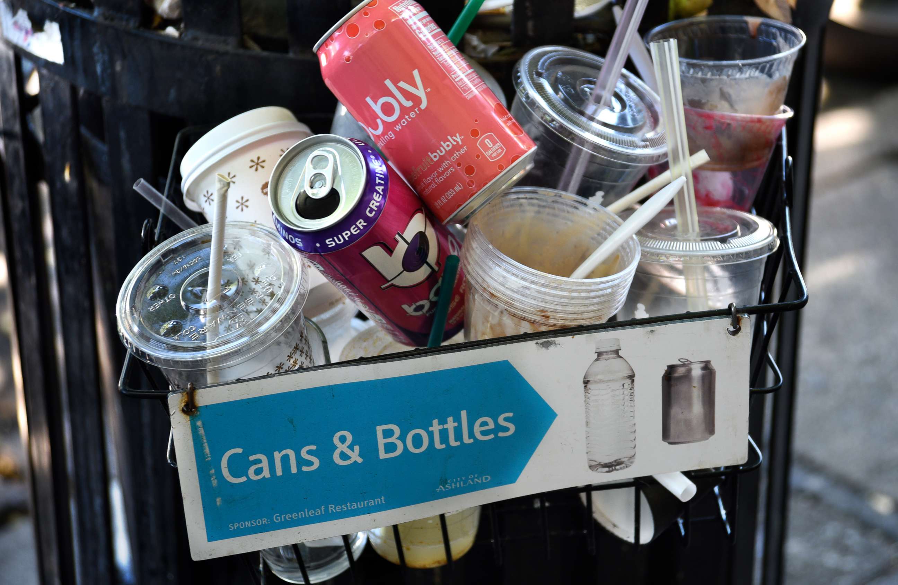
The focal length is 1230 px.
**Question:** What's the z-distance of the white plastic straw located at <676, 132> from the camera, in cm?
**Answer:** Roughly 67.9 cm from the viewpoint.

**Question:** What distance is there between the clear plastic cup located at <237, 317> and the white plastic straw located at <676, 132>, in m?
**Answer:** About 0.259 m.

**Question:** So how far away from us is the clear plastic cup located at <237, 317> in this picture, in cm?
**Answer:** About 64.4 cm.

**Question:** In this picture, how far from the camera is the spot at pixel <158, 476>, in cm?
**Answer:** It's about 87.0 cm away.

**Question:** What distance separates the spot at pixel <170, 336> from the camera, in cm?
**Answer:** About 64.4 cm.

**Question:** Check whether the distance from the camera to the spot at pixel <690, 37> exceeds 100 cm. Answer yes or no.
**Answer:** No

